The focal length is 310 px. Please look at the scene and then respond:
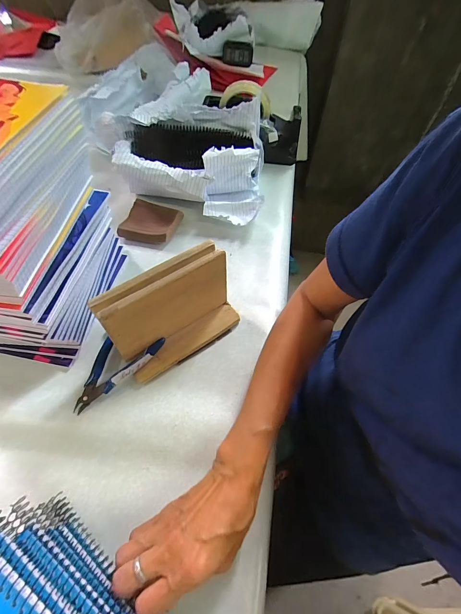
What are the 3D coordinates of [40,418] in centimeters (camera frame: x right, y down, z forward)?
(-21.7, 12.7, 35.0)

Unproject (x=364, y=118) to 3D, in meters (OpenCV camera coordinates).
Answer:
(0.505, -0.712, 1.157)

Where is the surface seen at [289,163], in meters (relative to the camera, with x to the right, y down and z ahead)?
(0.128, -0.312, 0.667)

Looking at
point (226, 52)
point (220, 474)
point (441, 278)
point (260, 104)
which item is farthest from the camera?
point (226, 52)

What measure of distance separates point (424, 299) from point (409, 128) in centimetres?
150.0

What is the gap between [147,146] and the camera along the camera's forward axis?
593mm

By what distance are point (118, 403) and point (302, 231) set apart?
1.394m

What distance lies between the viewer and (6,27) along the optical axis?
104.9 cm

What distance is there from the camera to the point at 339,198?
150.7 cm

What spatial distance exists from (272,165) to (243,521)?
0.636 m

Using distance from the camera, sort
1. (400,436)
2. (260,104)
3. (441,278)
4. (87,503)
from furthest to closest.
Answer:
(260,104)
(87,503)
(400,436)
(441,278)

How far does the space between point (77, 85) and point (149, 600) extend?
3.562ft

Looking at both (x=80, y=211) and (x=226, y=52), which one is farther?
(x=226, y=52)

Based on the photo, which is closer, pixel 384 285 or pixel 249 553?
pixel 384 285

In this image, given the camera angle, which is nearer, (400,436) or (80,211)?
(400,436)

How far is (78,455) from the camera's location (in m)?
0.333

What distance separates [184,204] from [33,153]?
309 millimetres

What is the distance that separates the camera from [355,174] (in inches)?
57.90

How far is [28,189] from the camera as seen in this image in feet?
0.945

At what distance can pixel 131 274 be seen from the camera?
19.17 inches

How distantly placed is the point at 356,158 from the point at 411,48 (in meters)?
0.407

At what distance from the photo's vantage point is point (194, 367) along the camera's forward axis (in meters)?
0.396

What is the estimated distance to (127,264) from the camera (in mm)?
492
